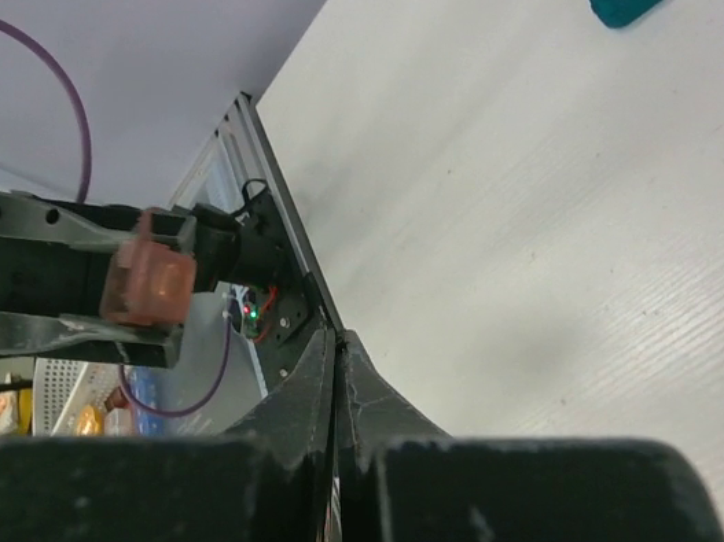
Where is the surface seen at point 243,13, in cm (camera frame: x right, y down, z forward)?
(-15.6, -34.1, 70.4)

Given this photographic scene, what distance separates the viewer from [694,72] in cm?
34.1

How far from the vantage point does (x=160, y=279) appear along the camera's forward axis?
0.609 ft

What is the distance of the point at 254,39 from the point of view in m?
0.73

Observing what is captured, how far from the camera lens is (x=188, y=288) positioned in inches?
7.67

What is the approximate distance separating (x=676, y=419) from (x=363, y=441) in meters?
0.30

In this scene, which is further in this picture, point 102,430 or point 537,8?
point 102,430

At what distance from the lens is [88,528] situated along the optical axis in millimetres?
30

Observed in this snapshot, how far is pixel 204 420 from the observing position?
0.67 meters

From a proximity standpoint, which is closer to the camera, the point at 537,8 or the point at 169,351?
the point at 169,351

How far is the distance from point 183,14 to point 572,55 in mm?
501

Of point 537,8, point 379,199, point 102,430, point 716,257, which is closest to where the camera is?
point 716,257

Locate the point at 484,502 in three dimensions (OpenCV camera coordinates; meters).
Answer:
(0.007, 0.014, 0.032)

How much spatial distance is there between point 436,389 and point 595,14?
12.04 inches

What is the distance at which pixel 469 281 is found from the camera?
430 millimetres

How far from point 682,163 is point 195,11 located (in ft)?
1.97

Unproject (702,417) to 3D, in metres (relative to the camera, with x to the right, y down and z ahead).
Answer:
(0.188, 0.081, 0.298)

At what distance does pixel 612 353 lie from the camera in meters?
0.34

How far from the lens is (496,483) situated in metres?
0.03

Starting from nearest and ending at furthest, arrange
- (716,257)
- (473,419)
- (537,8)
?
(716,257) → (473,419) → (537,8)

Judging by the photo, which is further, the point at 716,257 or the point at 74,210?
the point at 716,257

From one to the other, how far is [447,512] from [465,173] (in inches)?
17.43

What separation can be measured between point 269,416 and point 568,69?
1.317 ft
